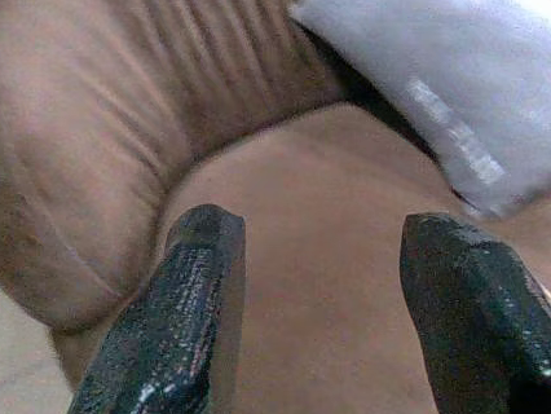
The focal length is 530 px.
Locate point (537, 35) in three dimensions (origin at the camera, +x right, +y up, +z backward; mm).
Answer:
(277, 181, -538)

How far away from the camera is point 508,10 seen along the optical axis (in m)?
0.55

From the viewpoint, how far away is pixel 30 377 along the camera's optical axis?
93.6 centimetres

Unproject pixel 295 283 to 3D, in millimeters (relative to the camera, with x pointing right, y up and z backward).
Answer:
(21, -81, -554)

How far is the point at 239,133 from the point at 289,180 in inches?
5.39

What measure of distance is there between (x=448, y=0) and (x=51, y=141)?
0.45m

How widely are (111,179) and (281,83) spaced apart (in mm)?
307

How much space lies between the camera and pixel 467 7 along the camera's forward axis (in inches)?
22.30

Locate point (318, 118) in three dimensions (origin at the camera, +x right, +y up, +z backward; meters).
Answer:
(0.067, 0.137, -0.797)

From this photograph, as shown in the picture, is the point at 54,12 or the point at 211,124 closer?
the point at 54,12

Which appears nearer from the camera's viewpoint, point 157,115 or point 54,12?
point 54,12

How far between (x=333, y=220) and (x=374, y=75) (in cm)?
19.4

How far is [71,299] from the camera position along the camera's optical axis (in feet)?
1.77

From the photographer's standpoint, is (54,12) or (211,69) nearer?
(54,12)

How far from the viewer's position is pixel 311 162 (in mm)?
715

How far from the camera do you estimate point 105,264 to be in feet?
1.81

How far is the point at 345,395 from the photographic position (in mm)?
474

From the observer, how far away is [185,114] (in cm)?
71.4

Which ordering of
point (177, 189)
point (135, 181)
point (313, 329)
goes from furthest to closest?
point (177, 189) > point (135, 181) > point (313, 329)

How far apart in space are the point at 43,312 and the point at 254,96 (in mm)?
405

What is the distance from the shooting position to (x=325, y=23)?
0.68 meters

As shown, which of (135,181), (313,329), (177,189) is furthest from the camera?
(177,189)

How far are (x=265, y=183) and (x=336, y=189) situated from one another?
0.10 meters
